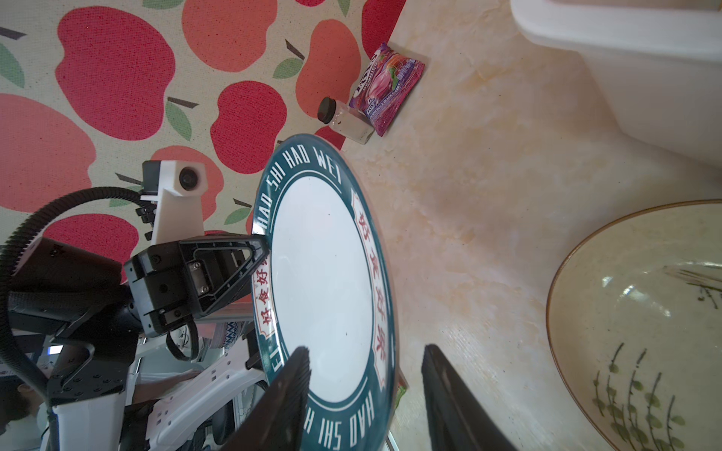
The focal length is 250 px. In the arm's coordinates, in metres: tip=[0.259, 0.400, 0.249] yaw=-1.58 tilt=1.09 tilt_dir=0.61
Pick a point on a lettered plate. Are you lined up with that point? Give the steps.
Lettered plate: pixel (322, 288)
Going straight down, the gripper lands at: (378, 360)
Offset right in the image ≈ -0.064 m
Offset up in the image ≈ 0.031 m
Image right, in the arm's axes = (cos(yaw), sin(yaw)) = (cos(-1.58), sin(-1.58)) = (-0.009, -1.000)
Image up, in the arm's axes = (-sin(yaw), cos(yaw)) = (1.000, -0.009)
Move = offset right * image right + offset up * image up = -0.064 * (-0.009, -1.000) + 0.031 * (1.000, -0.009) = (0.032, 0.064) m
Goal = tip + move = (0.259, 0.400) + (0.032, 0.064) = (0.291, 0.464) m
Length of the move = sqrt(0.032^2 + 0.064^2) = 0.072 m
Lined up (within 0.02 m)? 0.072 >= 0.02, so no
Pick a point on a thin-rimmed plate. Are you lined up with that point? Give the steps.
Thin-rimmed plate: pixel (635, 301)
Going straight down, the gripper lands at: (378, 360)
Offset right in the image ≈ 0.069 m
Offset up in the image ≈ 0.028 m
Image right, in the arm's axes = (cos(yaw), sin(yaw)) = (cos(-1.58), sin(-1.58)) = (-0.009, -1.000)
Image up, in the arm's axes = (-sin(yaw), cos(yaw)) = (1.000, -0.009)
Move = offset right * image right + offset up * image up = 0.069 * (-0.009, -1.000) + 0.028 * (1.000, -0.009) = (0.027, -0.069) m
Goal = tip + move = (0.259, 0.400) + (0.027, -0.069) = (0.286, 0.331) m
Length of the move = sqrt(0.027^2 + (-0.069)^2) = 0.074 m
Lined up (within 0.02 m)? 0.074 >= 0.02, so no
